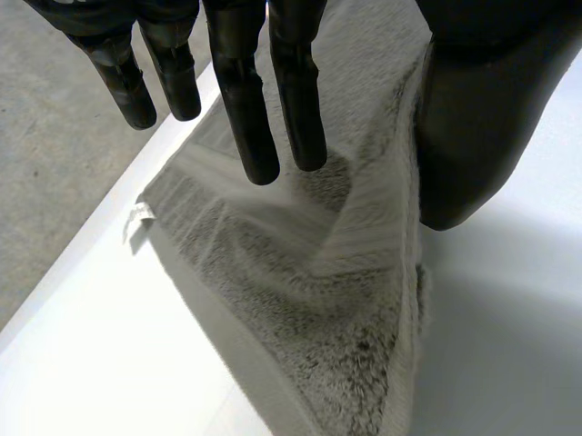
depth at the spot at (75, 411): 25 centimetres
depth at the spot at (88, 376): 27 centimetres
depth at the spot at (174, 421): 18 centimetres
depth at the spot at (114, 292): 33 centimetres
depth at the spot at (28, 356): 40 centimetres
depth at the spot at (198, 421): 17 centimetres
